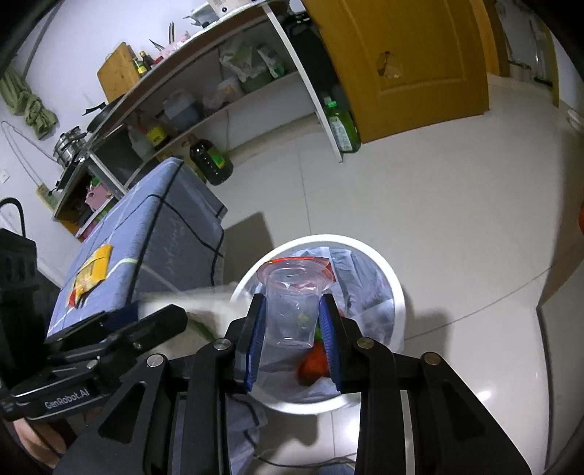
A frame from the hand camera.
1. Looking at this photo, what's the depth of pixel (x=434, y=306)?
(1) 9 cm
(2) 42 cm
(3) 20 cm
2
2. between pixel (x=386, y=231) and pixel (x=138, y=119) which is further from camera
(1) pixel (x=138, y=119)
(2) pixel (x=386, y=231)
1
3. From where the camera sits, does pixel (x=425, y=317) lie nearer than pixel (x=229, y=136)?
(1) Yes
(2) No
1
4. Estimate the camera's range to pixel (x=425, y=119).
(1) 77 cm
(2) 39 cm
1
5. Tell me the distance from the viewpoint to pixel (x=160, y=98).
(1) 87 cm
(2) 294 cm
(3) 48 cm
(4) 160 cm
1
